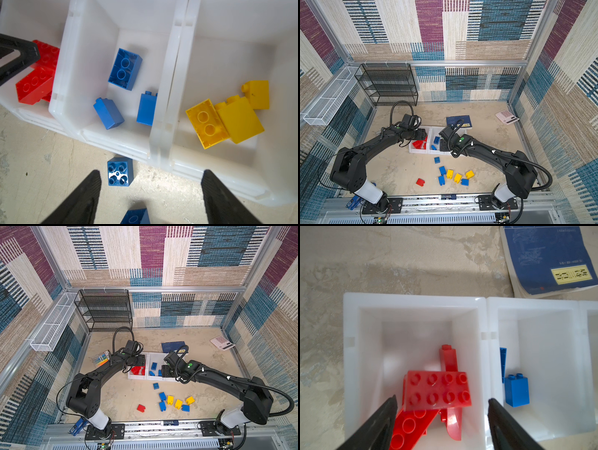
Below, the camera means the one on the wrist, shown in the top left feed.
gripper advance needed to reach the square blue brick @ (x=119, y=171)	72 millimetres
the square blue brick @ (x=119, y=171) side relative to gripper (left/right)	left
